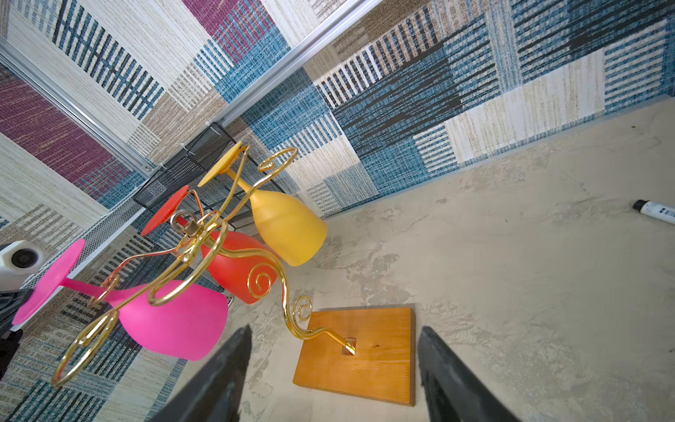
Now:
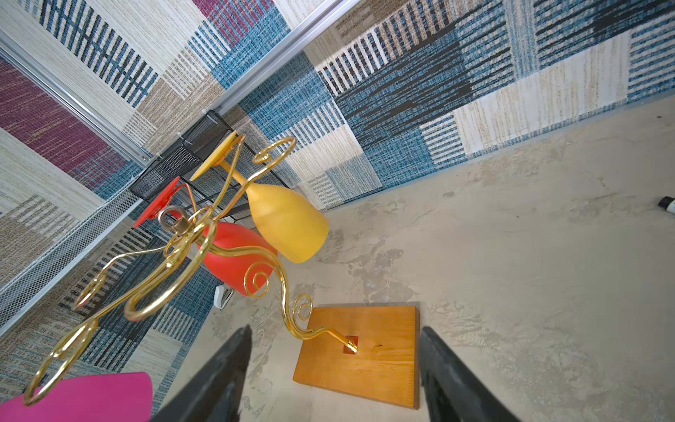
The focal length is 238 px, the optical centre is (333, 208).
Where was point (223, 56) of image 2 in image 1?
[226, 72]
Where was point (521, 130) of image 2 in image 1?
[509, 140]
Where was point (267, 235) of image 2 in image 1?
[269, 240]
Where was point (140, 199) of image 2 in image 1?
[143, 208]
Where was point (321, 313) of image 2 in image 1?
[320, 317]
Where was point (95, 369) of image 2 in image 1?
[94, 377]
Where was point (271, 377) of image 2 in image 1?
[272, 382]
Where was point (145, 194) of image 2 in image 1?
[148, 203]
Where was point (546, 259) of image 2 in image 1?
[533, 259]
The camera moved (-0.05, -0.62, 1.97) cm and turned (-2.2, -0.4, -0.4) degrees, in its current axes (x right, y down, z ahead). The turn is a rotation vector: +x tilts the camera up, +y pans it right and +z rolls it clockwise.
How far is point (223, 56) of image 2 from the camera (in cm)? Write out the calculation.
In image 1: (226, 72)
Lens distortion: small, but non-square pixels can throw off triangulation
Depth by eye ≈ 51.0 cm
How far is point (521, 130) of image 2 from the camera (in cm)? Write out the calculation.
In image 1: (509, 140)
Lens distortion: small
With the camera's turn undone = (509, 140) rotated by (2.2, 0.4, 0.4) degrees = (514, 131)
Shift in x = 514 - 521 = -7 px, too small to triangulate
Depth by eye ≈ 49.1 cm
